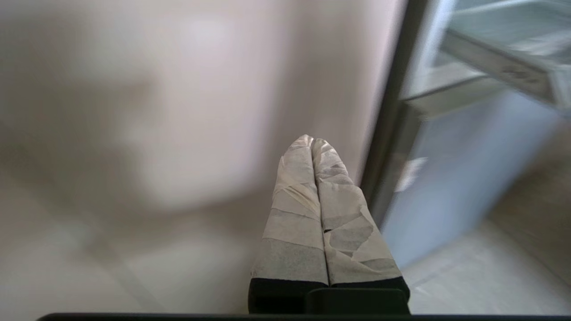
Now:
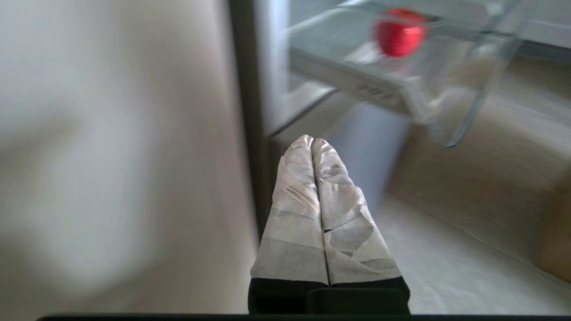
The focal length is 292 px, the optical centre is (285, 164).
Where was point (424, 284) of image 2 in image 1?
[423, 266]
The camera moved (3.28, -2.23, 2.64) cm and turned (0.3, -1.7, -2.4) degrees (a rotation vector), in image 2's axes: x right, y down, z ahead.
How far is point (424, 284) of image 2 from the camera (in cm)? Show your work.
Match in image 1: (423, 266)
Lens distortion: small
Corrected for the turn = (423, 266) rotated by (-0.3, 1.7, 2.4) degrees = (429, 275)
Shift in y = 275 - 284 = -9 px, too small to triangulate
Depth ≈ 110.2 cm
